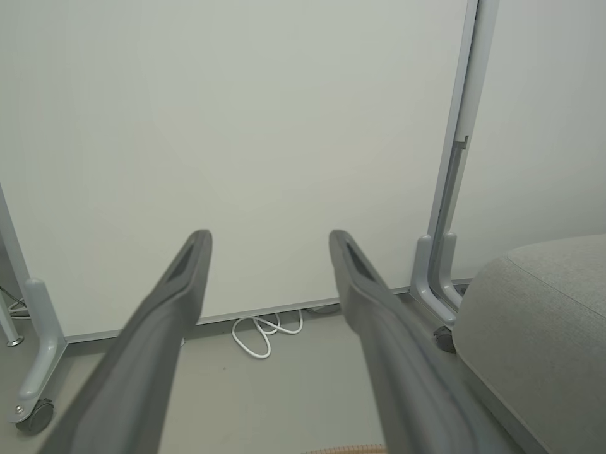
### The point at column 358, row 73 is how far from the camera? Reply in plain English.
The camera's distance to the point at column 358, row 73 comes out to 0.640 meters.

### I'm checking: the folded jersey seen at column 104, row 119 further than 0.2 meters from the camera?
I can't see the folded jersey here.

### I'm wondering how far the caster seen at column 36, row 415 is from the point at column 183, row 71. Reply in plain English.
The distance from the point at column 183, row 71 to the caster seen at column 36, row 415 is 0.732 meters.

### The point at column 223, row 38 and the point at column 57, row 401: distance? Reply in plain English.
The segment joining the point at column 223, row 38 and the point at column 57, row 401 has a length of 0.834 meters.

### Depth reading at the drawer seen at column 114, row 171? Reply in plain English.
I can't see the drawer here.

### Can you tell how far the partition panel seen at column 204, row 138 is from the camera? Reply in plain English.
From the look of it, the partition panel seen at column 204, row 138 is 0.605 meters from the camera.

